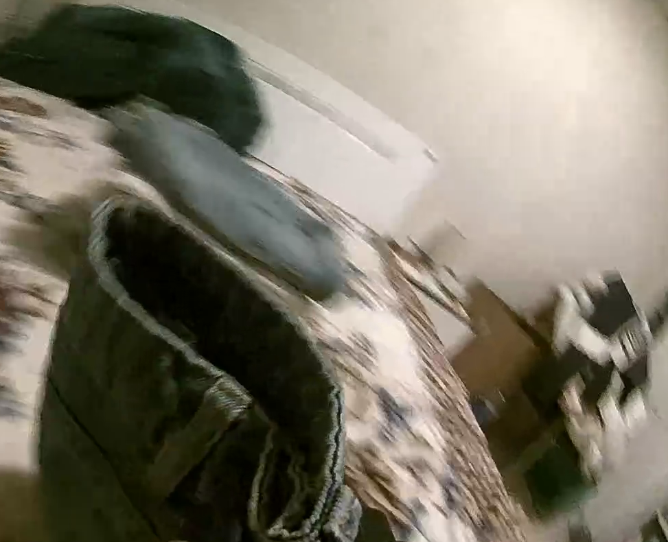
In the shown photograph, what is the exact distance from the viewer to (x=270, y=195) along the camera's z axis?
0.605 m

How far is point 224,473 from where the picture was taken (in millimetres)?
83

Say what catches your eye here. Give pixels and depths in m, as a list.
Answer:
- white wall [486, 66]: 1.822 m

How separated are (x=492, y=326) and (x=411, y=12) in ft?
5.059

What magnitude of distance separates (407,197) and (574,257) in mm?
1161

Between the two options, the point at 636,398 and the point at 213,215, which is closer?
the point at 213,215

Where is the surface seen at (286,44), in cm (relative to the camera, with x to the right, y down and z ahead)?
(-17.6, -102.3, 168.6)

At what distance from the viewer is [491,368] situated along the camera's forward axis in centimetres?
201.1

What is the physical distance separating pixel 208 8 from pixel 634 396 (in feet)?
8.447

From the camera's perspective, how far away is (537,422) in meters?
1.867

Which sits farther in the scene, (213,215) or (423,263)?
(423,263)

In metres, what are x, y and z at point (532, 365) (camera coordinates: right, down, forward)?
(1.043, 0.439, 1.992)

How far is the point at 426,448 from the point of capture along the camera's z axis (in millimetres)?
668

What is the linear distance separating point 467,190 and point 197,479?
214.4 cm

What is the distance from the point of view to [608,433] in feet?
4.922

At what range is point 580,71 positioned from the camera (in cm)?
183.7

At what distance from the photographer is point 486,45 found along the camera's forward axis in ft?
5.836

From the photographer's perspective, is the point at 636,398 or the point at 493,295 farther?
the point at 493,295
